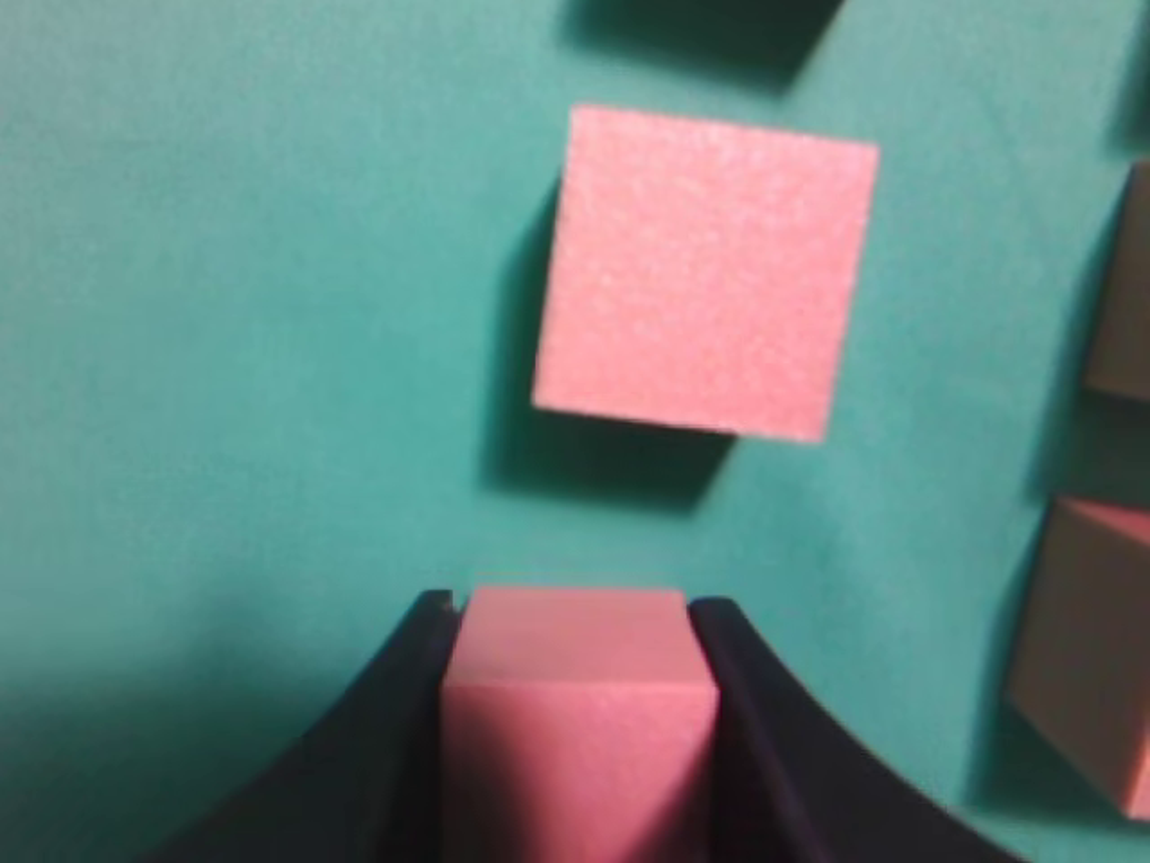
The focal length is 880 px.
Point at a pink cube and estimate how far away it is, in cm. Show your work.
Pixel: (581, 700)
Opposite edges: (442, 725), (712, 725)
Size in pixels = 712 - 442 = 270 px
Physical size: about 2.8 cm
Depth = focal length * physical size / size in pixels = 880 * 2.8 / 270 = 9.1 cm
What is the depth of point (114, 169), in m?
0.12
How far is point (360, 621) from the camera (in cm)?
12.6
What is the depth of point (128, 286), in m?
0.12
